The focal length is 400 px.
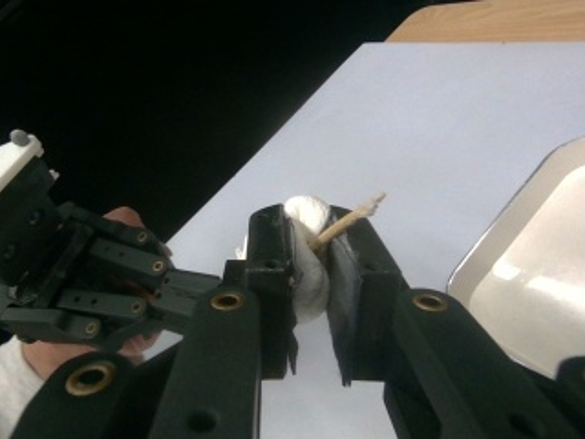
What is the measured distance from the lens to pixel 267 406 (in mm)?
275

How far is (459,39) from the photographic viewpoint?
457 mm

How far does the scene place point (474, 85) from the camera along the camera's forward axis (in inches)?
14.41

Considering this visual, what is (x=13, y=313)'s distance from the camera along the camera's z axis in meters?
0.177

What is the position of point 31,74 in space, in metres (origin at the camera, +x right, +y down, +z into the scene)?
(-0.514, -0.287, 0.746)

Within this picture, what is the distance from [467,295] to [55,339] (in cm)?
22.4

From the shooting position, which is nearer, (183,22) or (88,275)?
(88,275)

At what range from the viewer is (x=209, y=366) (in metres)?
0.055

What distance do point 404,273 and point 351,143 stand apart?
0.176 meters

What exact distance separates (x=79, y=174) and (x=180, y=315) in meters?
0.812

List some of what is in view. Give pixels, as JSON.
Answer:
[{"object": "marshmallow", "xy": [309, 240]}]

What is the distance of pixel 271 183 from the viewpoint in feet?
1.482

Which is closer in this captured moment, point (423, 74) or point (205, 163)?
point (423, 74)

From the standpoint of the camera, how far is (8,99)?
73.7 cm

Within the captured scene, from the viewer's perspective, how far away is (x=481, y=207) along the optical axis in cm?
28.3

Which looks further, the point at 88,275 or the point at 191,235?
the point at 191,235

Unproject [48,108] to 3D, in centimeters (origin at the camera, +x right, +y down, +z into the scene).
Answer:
(-50.0, -22.7, 77.8)

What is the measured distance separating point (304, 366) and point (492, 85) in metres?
0.285
